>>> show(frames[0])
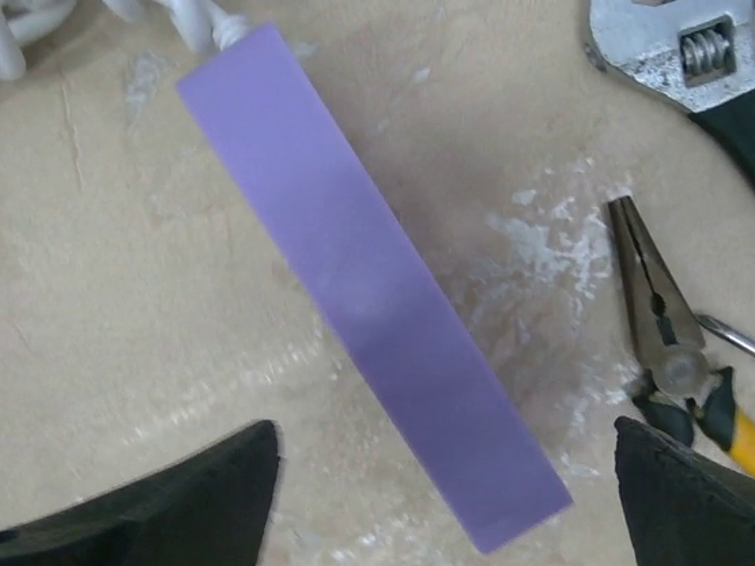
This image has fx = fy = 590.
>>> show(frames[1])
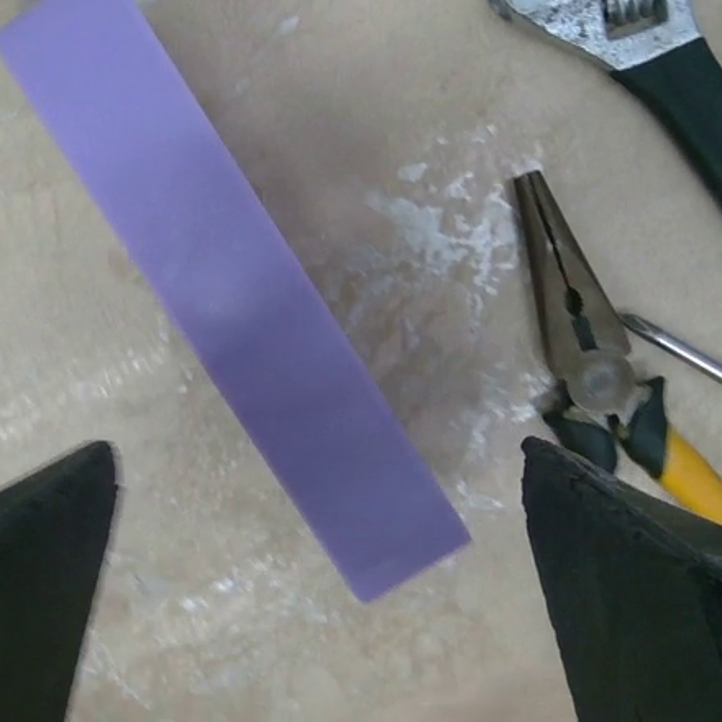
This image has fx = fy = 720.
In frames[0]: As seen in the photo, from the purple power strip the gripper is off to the right.
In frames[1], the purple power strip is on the left.
